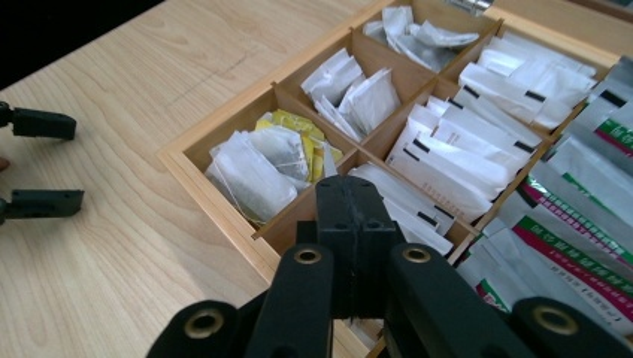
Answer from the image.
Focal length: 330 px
From the look of it, the spot at (605, 243) is 134 millimetres from the camera.
The spot at (373, 309) lies at roughly 82 millimetres from the camera.
The spot at (471, 190) sits 151 millimetres from the camera.
The estimated depth of the spot at (403, 178) from the camera is 158 millimetres.
A string stretched from the spot at (51, 133) to the spot at (403, 178) would measure 297 millimetres.
In the real scene, the spot at (373, 309) and the spot at (605, 243) are separated by 118 millimetres, point to point.
In camera coordinates, the spot at (527, 218) has a depth of 134 millimetres.
Measured from the camera, the farther of the spot at (279, 136) and the spot at (51, 133) is the spot at (51, 133).
